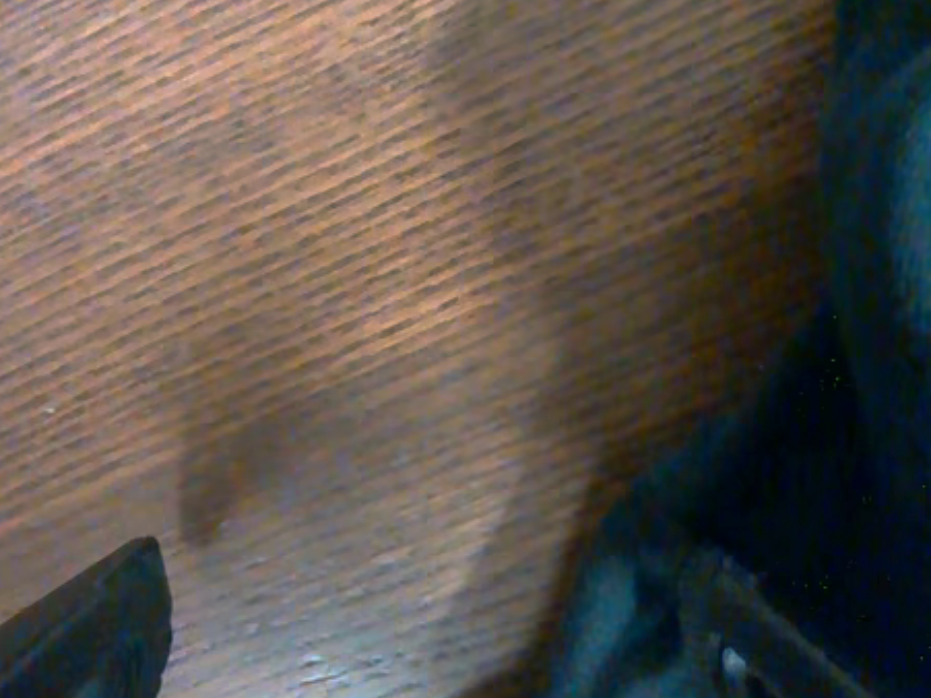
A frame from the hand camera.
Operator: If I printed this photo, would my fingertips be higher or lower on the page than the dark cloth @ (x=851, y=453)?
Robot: lower
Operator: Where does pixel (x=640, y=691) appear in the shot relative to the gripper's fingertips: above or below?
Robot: below
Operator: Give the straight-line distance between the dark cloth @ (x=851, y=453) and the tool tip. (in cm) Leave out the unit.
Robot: 6.2
